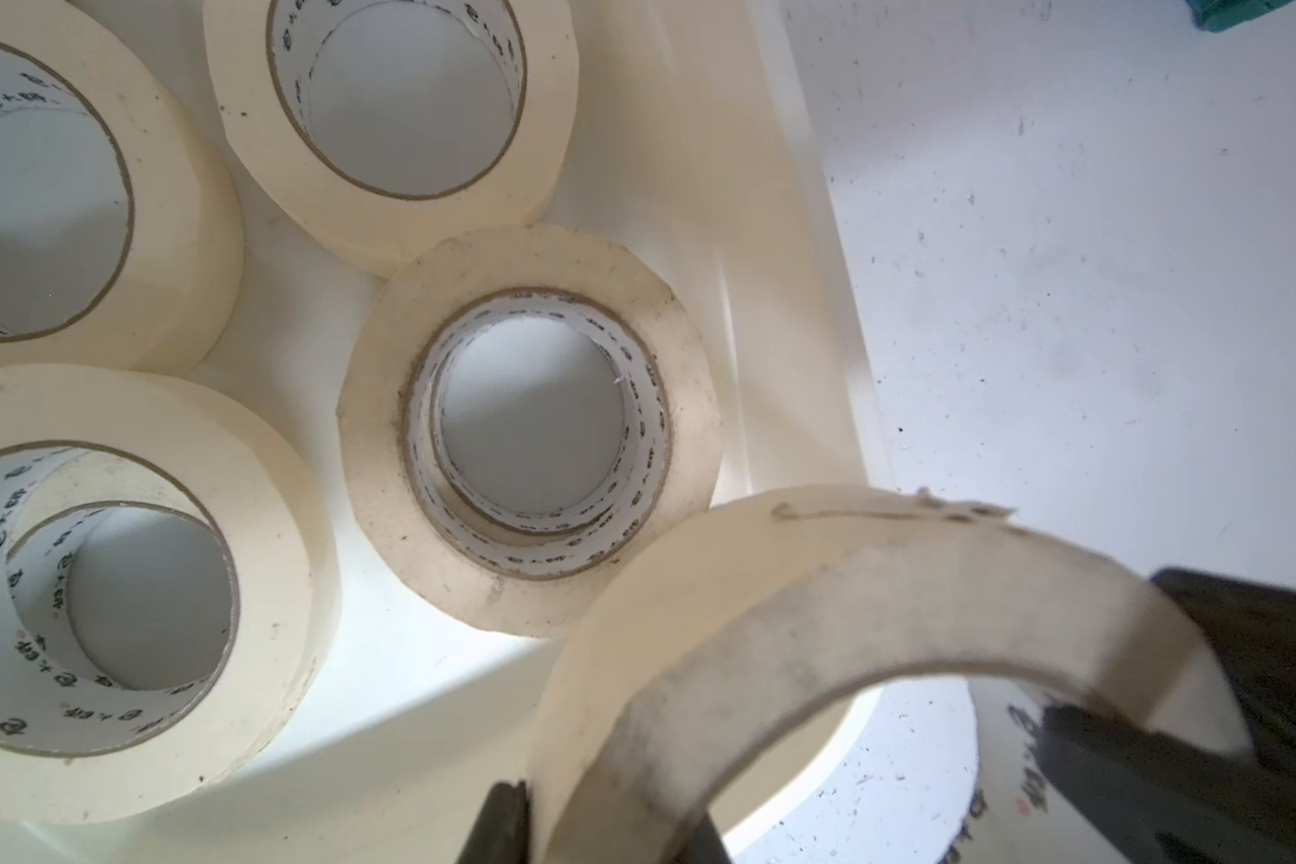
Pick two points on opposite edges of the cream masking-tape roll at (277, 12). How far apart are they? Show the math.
Physical span: about 10.8 cm
Edge pixels: (223, 121), (572, 121)
Span in pixels = 572 - 223 = 349 px
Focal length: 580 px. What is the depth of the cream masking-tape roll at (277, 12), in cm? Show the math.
Distance from the camera = focal length * physical span / span in pixels = 580 * 10.8 / 349 = 17.9 cm
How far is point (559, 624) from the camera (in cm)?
17.9
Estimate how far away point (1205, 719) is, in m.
0.076
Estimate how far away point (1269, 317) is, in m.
0.314
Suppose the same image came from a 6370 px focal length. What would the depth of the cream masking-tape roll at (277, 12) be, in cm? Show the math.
Distance from the camera = focal length * physical span / span in pixels = 6370 * 10.8 / 349 = 197.1 cm
